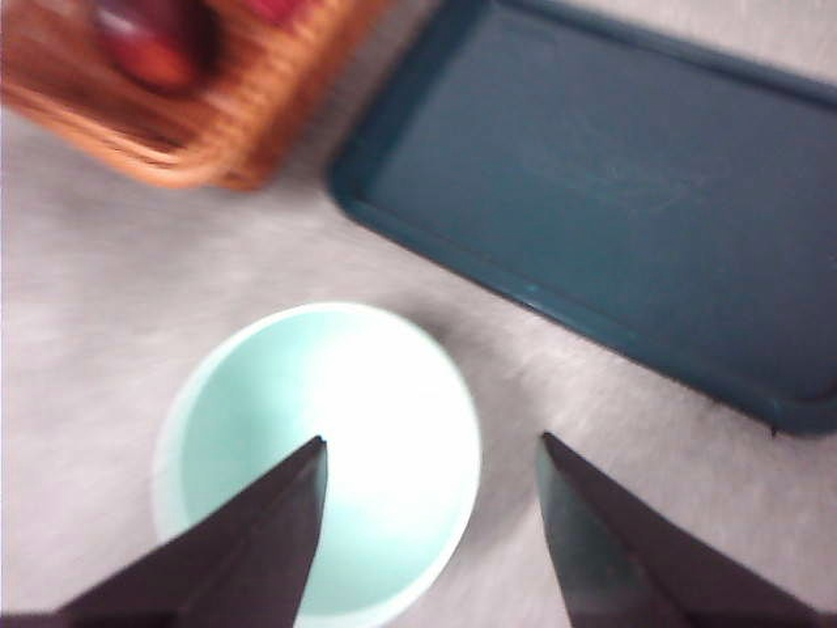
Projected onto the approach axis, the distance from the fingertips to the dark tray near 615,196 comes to one hundred seventy-four millimetres.
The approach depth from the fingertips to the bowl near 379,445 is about one hundred twenty-one millimetres.
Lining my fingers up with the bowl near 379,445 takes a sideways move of twenty-three millimetres to the left.
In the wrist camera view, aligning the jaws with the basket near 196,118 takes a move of one hundred thirty-two millimetres to the left and fifty-three millimetres up.
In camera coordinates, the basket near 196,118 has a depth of three hundred thirty-six millimetres.
